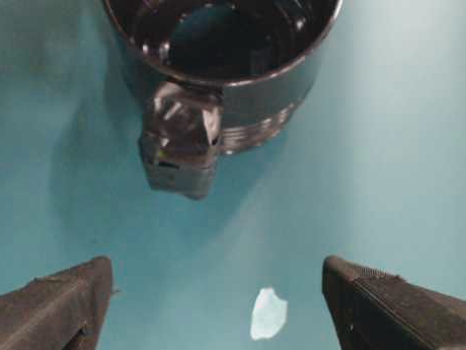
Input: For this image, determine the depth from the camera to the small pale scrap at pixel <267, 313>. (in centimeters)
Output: 23.4 centimeters
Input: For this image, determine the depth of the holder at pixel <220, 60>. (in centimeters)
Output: 24.9 centimeters
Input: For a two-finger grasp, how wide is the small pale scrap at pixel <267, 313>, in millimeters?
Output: 13 millimeters
